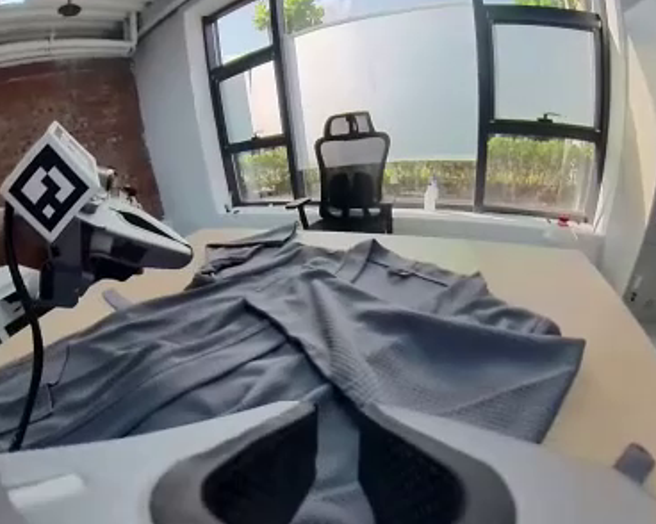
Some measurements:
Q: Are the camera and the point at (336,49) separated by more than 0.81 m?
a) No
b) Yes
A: b
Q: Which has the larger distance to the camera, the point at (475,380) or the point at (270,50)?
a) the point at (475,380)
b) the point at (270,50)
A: b
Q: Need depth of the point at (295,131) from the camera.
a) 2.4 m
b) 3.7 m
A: a
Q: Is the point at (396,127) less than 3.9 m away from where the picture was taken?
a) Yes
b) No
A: a
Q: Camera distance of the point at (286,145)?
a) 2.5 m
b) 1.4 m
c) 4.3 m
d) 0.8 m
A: a
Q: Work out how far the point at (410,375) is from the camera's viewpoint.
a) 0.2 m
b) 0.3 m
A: a
